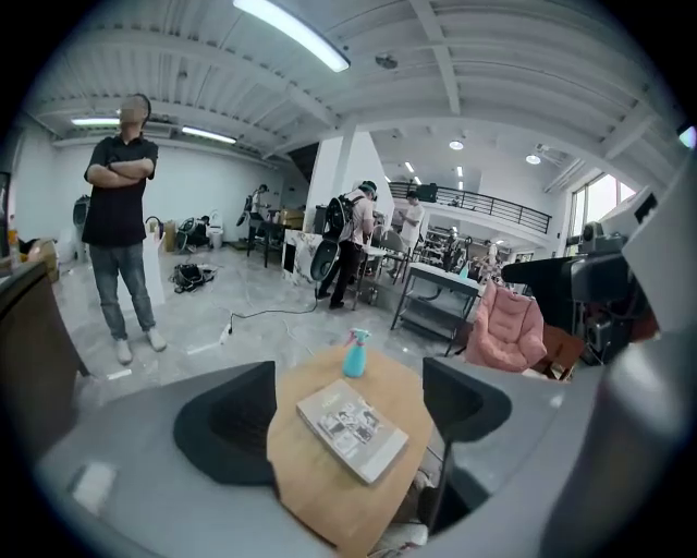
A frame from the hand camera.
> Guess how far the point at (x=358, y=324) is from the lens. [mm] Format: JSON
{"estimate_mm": 1774}
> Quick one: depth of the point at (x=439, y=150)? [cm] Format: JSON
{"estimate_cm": 529.1}
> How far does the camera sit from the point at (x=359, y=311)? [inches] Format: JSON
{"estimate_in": 81.7}
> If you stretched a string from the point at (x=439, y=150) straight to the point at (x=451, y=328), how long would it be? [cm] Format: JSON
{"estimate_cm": 747.5}
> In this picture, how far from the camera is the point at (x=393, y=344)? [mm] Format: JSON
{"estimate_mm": 1521}
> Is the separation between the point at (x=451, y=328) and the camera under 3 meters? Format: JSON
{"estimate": true}
